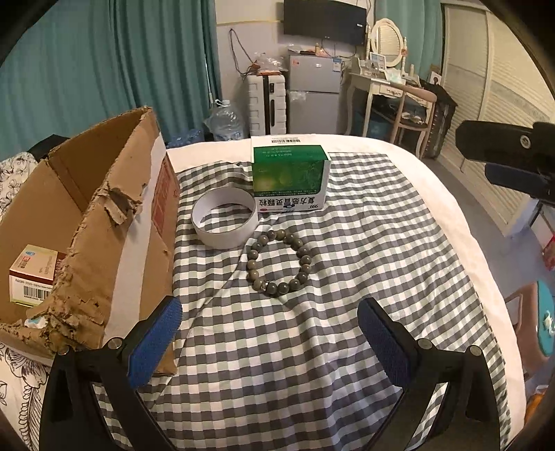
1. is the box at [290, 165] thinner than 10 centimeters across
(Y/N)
Y
